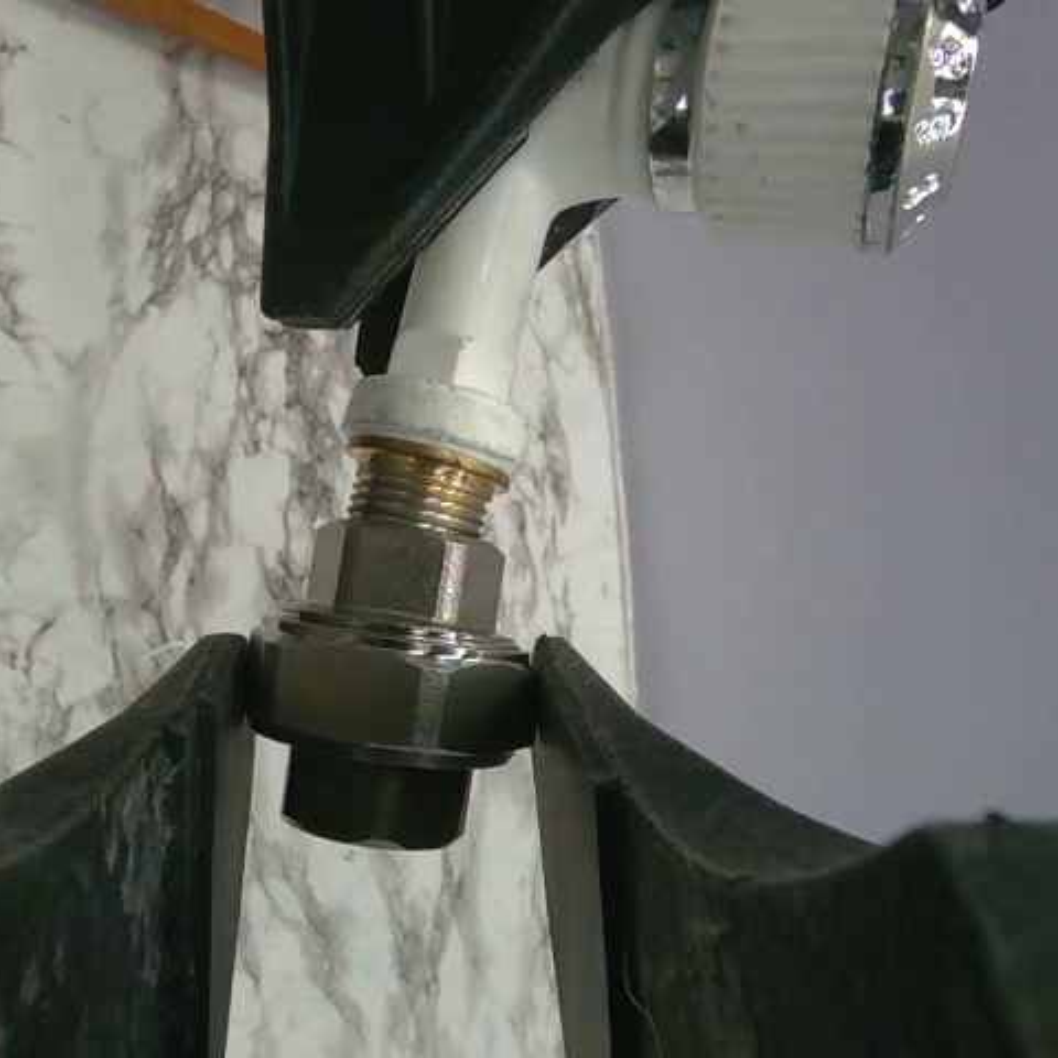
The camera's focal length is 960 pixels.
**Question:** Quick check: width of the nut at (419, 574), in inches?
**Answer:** Around 0.5 in, I'd say.

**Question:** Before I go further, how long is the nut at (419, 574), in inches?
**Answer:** That's around 1.0 in.

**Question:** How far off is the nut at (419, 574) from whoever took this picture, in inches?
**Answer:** 5.0 in, roughly.

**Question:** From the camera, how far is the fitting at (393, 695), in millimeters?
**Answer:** The depth is 120 mm.

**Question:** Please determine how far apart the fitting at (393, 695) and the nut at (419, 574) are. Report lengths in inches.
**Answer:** That's roughly 0.7 in.

